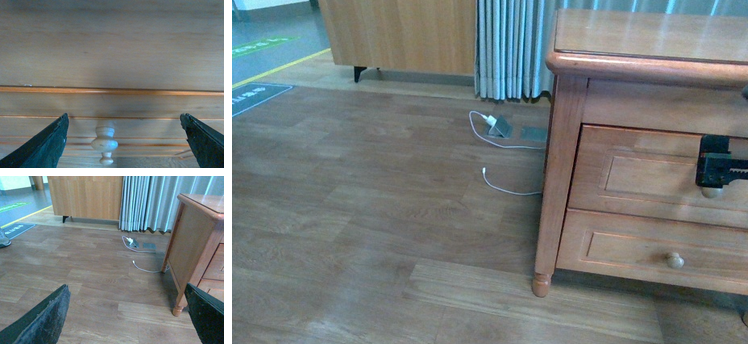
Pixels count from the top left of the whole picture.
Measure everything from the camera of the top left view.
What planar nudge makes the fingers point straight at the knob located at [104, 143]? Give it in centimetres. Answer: 1.4 left, then 3.4 down
